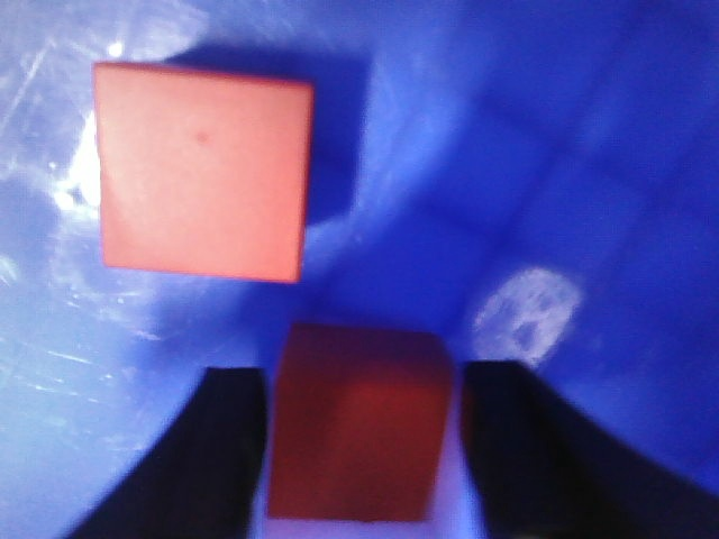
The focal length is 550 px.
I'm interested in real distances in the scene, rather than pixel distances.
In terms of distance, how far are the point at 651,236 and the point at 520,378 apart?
0.176 ft

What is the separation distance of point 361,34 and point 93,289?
3.39 inches

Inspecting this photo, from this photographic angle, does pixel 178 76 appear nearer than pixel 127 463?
Yes

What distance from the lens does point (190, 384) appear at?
0.473 feet

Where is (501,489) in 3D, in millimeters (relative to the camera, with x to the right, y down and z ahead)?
(29, 49, 115)

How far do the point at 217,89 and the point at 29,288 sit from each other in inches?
3.12

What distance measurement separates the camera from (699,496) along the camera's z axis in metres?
0.079

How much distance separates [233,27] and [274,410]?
78mm

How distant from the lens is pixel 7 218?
0.127m

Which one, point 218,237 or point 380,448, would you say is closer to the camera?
point 218,237

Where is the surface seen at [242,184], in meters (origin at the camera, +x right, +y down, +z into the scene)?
(-0.019, -0.011, 0.092)

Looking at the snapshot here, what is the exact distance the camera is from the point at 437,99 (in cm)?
11.9

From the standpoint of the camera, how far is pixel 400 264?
0.442 feet

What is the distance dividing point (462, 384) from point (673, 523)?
6.0 cm

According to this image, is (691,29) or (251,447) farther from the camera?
(691,29)

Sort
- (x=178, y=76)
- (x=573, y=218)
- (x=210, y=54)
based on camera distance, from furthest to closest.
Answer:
1. (x=573, y=218)
2. (x=210, y=54)
3. (x=178, y=76)

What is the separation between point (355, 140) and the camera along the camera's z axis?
121 mm

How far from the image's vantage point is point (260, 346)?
142mm

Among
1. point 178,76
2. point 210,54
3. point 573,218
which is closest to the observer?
point 178,76

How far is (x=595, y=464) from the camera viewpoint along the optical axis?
85 mm

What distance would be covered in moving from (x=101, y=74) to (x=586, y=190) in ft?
0.339

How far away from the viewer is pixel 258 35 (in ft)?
0.370

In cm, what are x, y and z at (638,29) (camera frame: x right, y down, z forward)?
(6.4, -5.1, 13.0)
